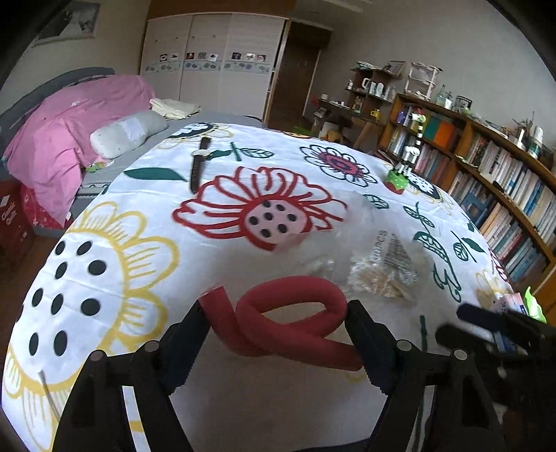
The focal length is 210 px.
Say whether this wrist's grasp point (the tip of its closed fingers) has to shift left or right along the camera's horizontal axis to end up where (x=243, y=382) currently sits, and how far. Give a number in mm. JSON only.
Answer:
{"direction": "left", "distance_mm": 22}

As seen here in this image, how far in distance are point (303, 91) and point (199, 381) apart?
536.8 centimetres

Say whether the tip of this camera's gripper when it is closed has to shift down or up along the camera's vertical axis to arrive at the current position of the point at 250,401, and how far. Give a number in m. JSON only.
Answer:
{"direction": "down", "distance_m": 0.058}

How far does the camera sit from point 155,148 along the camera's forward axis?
0.300m

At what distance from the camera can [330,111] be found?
2301mm

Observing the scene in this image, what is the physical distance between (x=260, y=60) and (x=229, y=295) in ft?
11.703

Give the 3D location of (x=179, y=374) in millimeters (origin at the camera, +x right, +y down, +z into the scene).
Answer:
(-40, 52, 68)

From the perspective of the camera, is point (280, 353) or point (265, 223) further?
point (265, 223)

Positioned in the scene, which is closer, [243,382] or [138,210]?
[243,382]

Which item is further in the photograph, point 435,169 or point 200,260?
point 435,169

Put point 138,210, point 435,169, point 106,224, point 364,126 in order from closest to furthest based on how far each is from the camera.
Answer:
point 106,224
point 138,210
point 435,169
point 364,126

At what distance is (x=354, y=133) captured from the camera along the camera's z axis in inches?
80.75

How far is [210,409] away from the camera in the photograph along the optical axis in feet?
0.305

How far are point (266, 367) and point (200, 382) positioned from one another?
4.2 cm

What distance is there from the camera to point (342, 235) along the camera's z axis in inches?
7.00

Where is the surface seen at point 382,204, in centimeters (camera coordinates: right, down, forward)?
(15.8, -6.3, 30.0)

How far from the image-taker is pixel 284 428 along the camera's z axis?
9.3cm

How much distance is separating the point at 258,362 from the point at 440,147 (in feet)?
4.641

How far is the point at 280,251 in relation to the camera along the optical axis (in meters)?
0.192

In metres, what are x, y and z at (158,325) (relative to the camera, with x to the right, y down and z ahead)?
(-0.081, 0.054, 0.121)

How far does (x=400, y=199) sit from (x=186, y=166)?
1.173 ft

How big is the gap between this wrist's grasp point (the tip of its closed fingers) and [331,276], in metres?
0.069

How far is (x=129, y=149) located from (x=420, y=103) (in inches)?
76.72

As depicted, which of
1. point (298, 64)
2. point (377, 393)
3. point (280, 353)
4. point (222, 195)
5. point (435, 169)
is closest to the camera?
point (280, 353)

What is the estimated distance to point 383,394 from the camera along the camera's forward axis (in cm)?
11.4

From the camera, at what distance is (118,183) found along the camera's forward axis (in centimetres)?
21.6

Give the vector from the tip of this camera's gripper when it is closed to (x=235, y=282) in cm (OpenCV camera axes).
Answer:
(-3.4, -0.6, 2.9)
